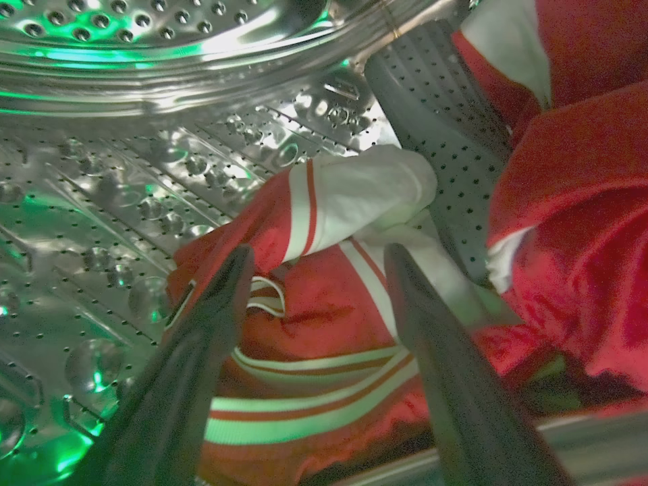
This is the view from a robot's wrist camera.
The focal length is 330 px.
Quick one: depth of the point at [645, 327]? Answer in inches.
Approx. 3.7 in.
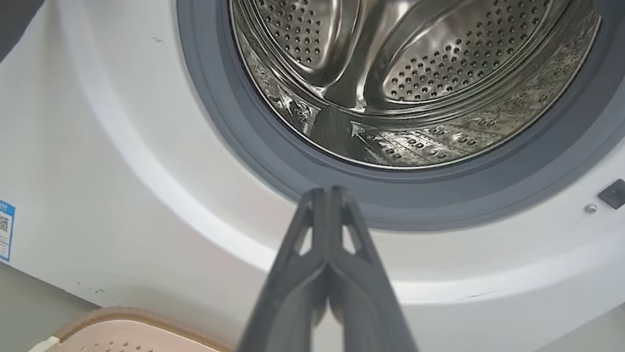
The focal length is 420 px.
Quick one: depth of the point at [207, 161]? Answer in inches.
Approx. 14.9 in.
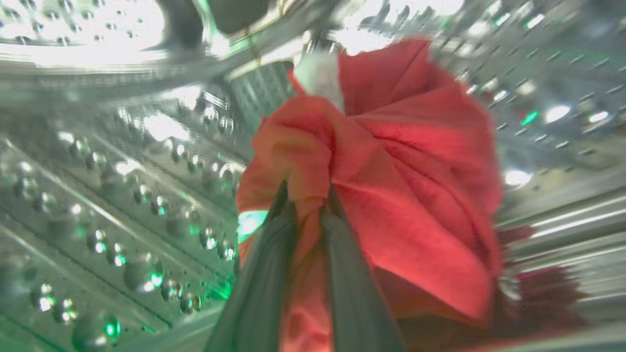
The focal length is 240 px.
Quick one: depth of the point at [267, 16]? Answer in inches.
Approx. 9.8 in.
